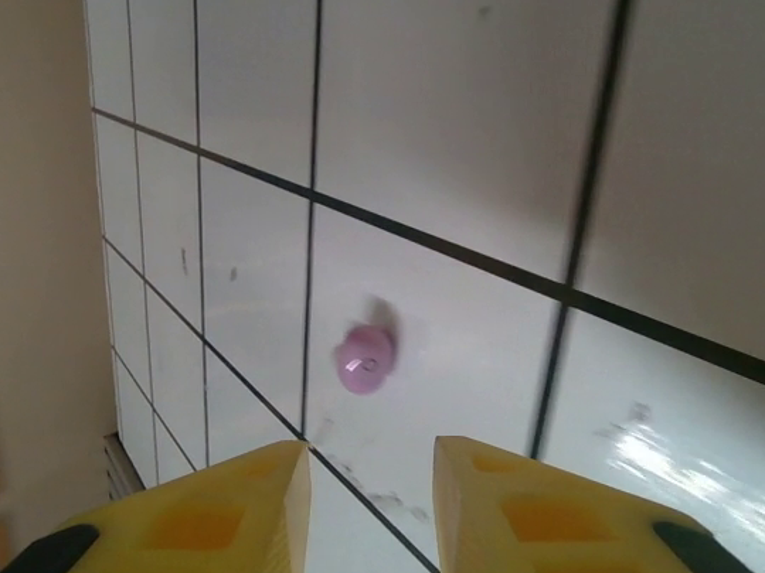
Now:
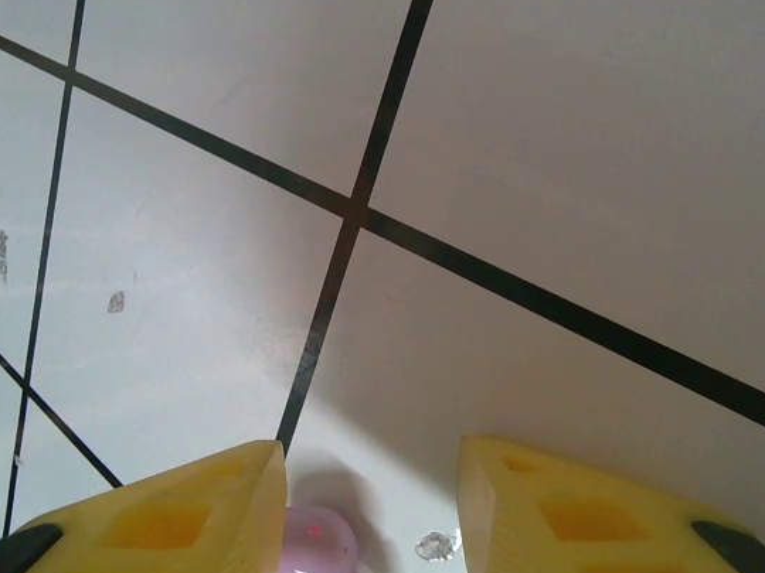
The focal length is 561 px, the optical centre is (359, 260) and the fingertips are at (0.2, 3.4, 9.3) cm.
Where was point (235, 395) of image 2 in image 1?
[288, 313]
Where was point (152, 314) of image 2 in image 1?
[249, 278]
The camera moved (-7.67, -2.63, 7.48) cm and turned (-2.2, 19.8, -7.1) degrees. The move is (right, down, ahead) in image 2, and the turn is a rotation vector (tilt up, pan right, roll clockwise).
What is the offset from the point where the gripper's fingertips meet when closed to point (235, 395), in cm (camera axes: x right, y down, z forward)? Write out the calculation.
Match in image 1: (288, 313)
Lens distortion: small
Without the rotation = (288, 313) rotated by (2.2, -19.8, 7.1) degrees = (68, 273)
Parallax in x = 68 − 235 = -167 px
Pixels from centre = 68 − 359 = -291 px
Depth = (focal length × move right − pixels from centre × move ahead) ÷ parallax = (561 × (-7.67) − (-291) × 7.48) ÷ (-167) = (-4302.87 − (-2176.68)) ÷ (-167) = -2126.19 ÷ (-167) = 12.7 cm
Right of the camera = (x − centre x) × depth ÷ focal length = (235 − 359) × 12.7 ÷ 561 = -2.8 cm
Down from the camera = (y − centre y) × depth ÷ focal length = (395 − 260) × 12.7 ÷ 561 = 3.1 cm
Offset = (right, down, depth) − fingertips = (-2.8, 3.1, 12.7) − (0.2, 3.4, 9.3) = (-3.0, -0.3, 3.4) cm
Would closing now pinch that exact spot? no
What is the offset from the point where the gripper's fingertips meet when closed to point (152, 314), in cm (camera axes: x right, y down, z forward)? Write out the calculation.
Match in image 1: (249, 278)
Lens distortion: small
Without the rotation = (249, 278) rotated by (2.2, -19.8, 7.1) degrees = (24, 228)
Parallax in x = 24 − 152 = -128 px
Pixels from centre = 24 − 359 = -335 px
Depth = (focal length × move right − pixels from centre × move ahead) ÷ parallax = (561 × (-7.67) − (-335) × 7.48) ÷ (-128) = (-4302.87 − (-2505.8)) ÷ (-128) = -1797.07 ÷ (-128) = 14.0 cm
Right of the camera = (x − centre x) × depth ÷ focal length = (152 − 359) × 14.0 ÷ 561 = -5.2 cm
Down from the camera = (y − centre y) × depth ÷ focal length = (314 − 260) × 14.0 ÷ 561 = 1.3 cm
Offset = (right, down, depth) − fingertips = (-5.2, 1.3, 14.0) − (0.2, 3.4, 9.3) = (-5.4, -2.1, 4.7) cm
Would closing now pinch that exact spot? no
